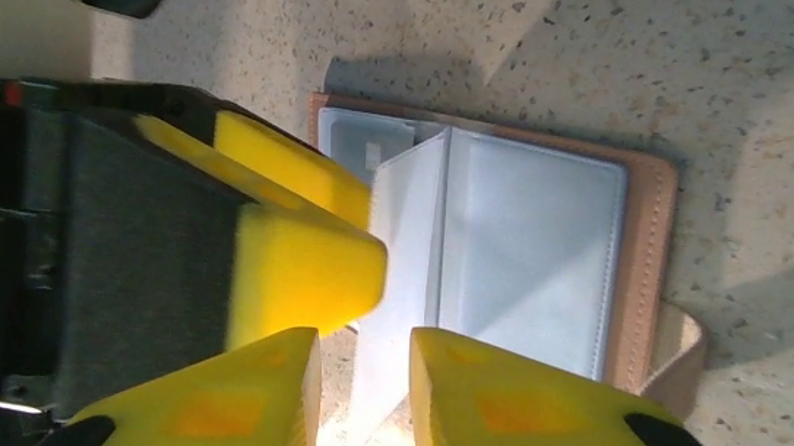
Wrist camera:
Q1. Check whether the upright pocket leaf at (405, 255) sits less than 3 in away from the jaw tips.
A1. No

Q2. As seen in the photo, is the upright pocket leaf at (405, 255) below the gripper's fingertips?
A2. No

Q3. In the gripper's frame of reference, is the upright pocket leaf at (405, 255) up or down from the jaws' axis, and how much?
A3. 1.9 in down

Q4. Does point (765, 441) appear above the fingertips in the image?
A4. No

